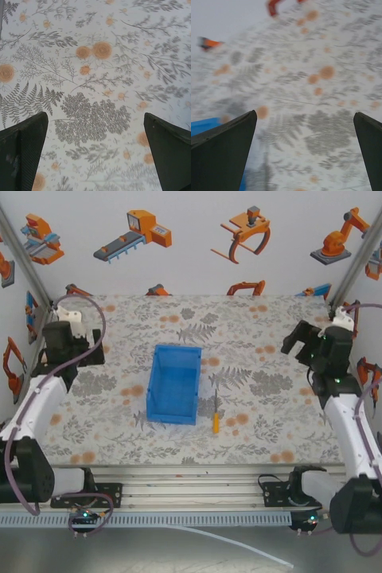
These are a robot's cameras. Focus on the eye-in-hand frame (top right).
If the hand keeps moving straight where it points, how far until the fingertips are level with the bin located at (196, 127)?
10.7 centimetres.
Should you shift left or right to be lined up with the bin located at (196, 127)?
Left.
